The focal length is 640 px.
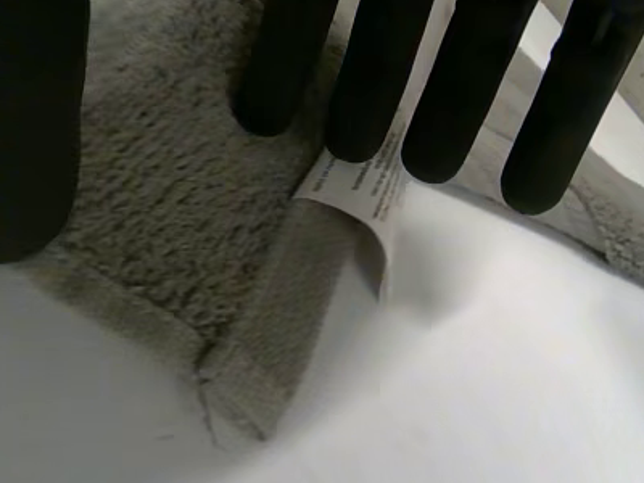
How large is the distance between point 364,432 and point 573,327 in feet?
0.375

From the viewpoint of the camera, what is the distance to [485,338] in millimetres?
175

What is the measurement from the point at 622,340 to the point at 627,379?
0.068 ft

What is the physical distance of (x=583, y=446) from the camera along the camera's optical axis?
0.575ft

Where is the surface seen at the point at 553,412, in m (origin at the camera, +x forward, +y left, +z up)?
(0.175, -0.064, -0.047)

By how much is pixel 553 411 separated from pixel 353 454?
79 mm

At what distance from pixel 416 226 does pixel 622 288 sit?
0.127m

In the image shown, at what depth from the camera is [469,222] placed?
205mm

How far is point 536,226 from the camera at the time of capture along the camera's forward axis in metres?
0.240

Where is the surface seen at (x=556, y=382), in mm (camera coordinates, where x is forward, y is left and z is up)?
(186, -68, -41)

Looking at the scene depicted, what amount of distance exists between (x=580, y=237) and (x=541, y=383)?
0.319 ft

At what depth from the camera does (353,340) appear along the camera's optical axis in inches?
5.57

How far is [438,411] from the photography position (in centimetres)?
14.6

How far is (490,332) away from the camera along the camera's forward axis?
0.586 ft

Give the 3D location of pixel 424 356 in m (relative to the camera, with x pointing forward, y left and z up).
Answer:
(0.154, -0.025, -0.028)

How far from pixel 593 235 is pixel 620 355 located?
0.054 meters

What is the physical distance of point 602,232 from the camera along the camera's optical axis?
259 millimetres

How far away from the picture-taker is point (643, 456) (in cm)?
19.4
